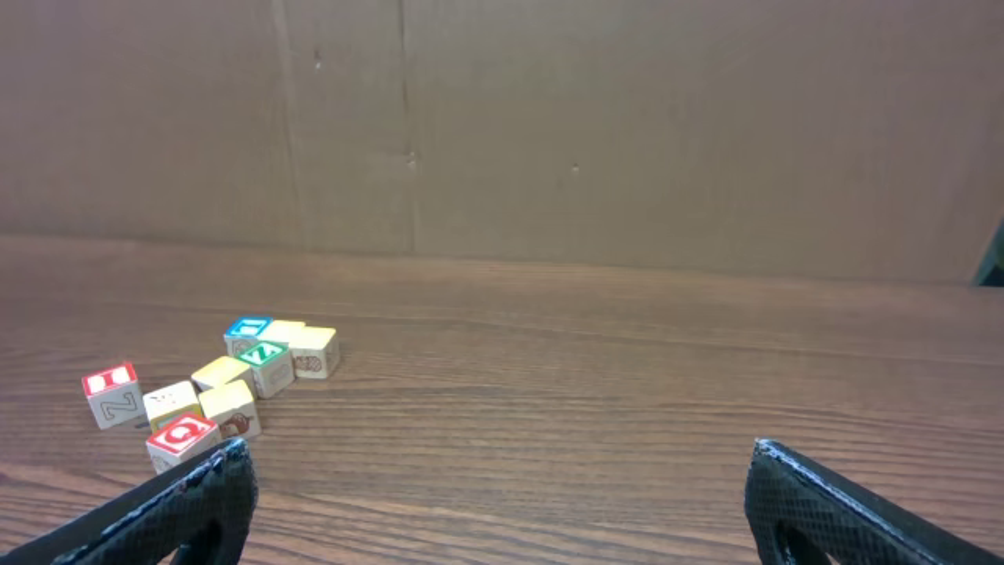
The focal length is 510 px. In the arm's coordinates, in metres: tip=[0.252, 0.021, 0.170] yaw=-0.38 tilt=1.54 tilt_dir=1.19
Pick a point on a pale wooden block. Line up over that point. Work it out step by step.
Pale wooden block: pixel (113, 393)
Spot straight below the gripper: below the image
Offset right in the image ≈ -0.271 m
Offset up in the image ≈ 0.214 m
Image right, in the arm's axes = (cos(yaw), sin(yaw)) = (cos(-0.38), sin(-0.38)) = (0.929, -0.371)
Image up, in the arm's axes = (-sin(yaw), cos(yaw)) = (0.371, 0.929)
Move = offset right · image right + offset up · image up = -0.271 · (0.929, -0.371) + 0.214 · (0.371, 0.929) = (-0.172, 0.299) m
Target = tip + move = (0.252, 0.021) + (-0.172, 0.299) = (0.080, 0.320) m
Length of the move = √((-0.172)² + 0.299²) = 0.345 m
Lined up already (within 0.02 m)? 0.345 ≥ 0.02, so no
